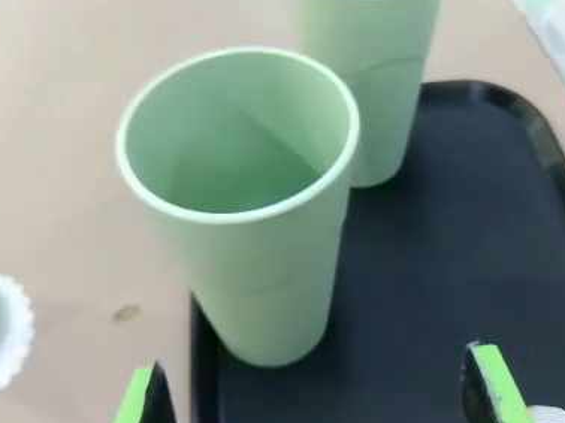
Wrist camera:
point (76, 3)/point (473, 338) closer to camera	Point (473, 338)
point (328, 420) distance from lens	27.9 cm
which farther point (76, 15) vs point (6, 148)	Point (76, 15)
